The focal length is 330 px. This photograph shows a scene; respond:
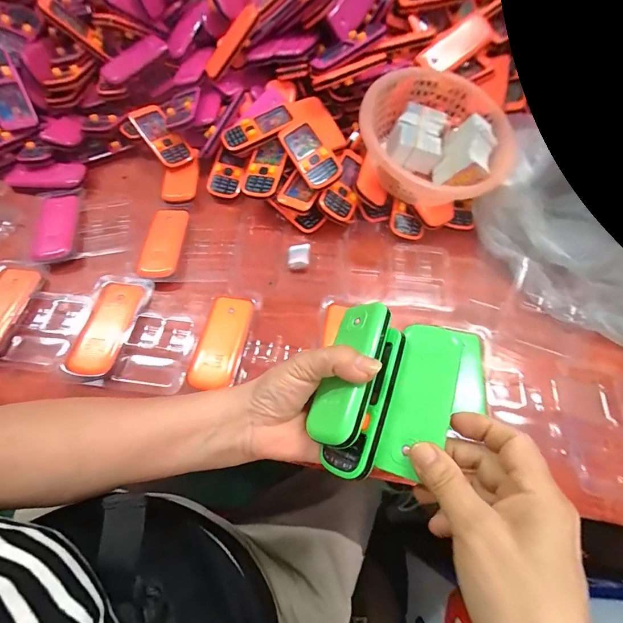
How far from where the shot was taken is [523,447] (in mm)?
192

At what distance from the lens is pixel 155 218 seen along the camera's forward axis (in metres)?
0.422

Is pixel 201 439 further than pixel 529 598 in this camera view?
Yes

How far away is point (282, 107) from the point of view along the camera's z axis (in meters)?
0.432

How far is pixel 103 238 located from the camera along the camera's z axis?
0.409 m

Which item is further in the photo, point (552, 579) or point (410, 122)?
point (410, 122)

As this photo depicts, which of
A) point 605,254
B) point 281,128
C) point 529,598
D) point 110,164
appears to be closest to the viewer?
point 529,598

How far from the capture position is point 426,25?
43.5 cm

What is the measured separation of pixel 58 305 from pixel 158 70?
34.3cm

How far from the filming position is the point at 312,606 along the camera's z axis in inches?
13.94

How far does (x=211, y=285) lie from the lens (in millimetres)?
386

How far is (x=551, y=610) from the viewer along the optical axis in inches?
5.45

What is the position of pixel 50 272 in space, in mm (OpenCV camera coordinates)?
(-308, -46, 391)

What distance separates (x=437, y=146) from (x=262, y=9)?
0.299m

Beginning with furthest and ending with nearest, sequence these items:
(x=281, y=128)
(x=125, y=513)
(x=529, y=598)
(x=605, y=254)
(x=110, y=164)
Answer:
(x=110, y=164), (x=281, y=128), (x=605, y=254), (x=125, y=513), (x=529, y=598)

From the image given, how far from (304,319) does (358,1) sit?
44.6 centimetres

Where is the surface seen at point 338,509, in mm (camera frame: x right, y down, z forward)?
(33, 245, 408)

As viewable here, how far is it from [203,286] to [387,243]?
227mm

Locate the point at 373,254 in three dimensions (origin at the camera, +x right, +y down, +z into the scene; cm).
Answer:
(7.6, -6.9, 40.4)

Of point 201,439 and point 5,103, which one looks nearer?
point 201,439

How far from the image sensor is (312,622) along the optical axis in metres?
0.350

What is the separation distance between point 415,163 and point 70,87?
473 mm

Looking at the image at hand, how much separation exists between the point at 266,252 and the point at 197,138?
0.201 metres
